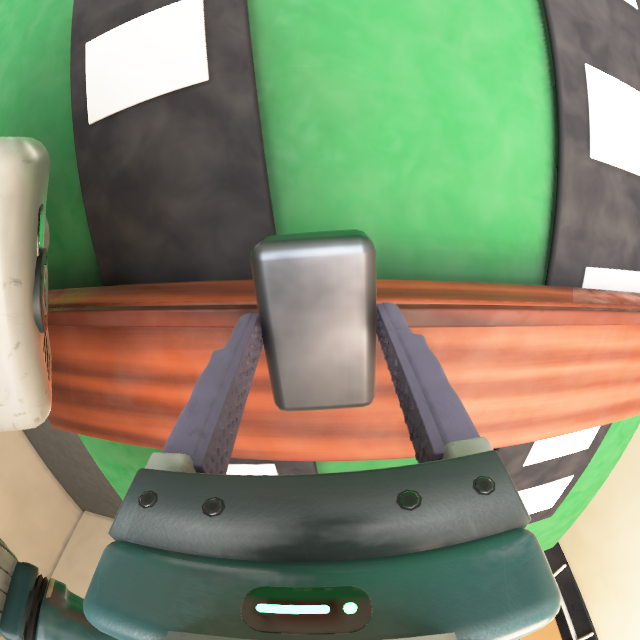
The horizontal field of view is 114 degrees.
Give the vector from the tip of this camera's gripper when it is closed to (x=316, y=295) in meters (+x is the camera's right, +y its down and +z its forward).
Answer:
(-0.001, -0.013, -0.018)

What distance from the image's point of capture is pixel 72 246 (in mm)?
261

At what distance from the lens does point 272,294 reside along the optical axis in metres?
0.150

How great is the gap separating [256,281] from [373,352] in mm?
70

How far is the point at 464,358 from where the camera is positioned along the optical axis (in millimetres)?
230

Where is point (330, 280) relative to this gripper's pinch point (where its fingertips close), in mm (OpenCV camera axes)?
(5, -19, -21)

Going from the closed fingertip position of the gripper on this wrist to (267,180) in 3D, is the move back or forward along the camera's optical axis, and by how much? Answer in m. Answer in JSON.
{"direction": "forward", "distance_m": 0.062}

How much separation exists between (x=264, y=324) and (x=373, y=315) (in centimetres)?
5.4

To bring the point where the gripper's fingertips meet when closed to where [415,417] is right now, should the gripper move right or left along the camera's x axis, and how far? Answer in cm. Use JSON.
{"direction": "right", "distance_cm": 3.0}

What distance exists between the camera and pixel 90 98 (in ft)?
0.608

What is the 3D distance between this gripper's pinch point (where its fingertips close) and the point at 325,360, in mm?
20

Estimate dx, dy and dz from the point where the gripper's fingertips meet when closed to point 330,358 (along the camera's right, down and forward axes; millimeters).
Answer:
(6, 18, -4)

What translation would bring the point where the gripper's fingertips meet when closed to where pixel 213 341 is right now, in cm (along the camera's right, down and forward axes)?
(-7.7, 1.4, 5.7)

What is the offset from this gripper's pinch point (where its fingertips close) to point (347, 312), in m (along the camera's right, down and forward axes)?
(0.014, -0.005, -0.015)

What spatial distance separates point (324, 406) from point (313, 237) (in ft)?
0.306

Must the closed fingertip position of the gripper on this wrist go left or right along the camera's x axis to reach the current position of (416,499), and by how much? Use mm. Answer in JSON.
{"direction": "right", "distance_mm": 18}

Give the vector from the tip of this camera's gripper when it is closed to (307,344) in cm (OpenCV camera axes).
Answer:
(-0.6, 1.1, -0.7)

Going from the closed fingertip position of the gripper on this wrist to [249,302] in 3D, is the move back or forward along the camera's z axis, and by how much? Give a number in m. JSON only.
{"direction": "forward", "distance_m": 0.045}

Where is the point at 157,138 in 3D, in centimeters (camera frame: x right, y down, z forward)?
(-13.2, -14.7, 21.0)

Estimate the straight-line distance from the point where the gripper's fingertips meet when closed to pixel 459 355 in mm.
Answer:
125
